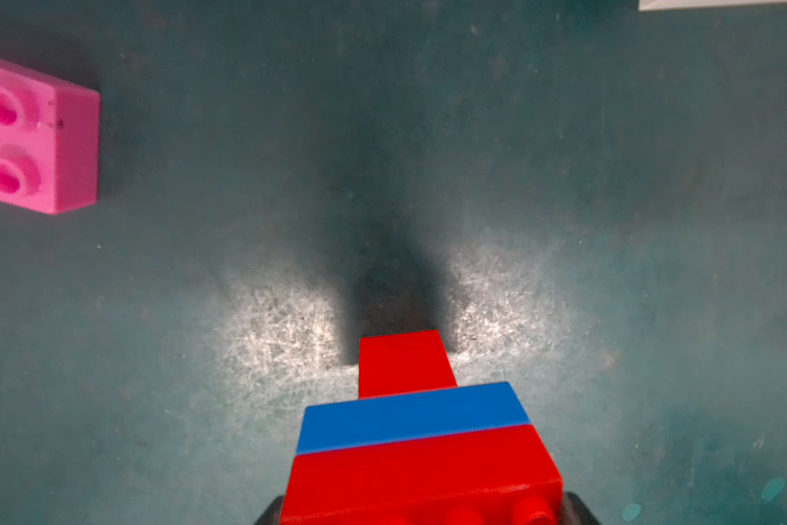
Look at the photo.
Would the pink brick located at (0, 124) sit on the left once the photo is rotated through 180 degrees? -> no
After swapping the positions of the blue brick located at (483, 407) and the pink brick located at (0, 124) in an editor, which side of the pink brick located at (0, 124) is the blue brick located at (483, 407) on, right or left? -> left
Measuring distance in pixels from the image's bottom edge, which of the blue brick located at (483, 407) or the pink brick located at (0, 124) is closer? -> the blue brick
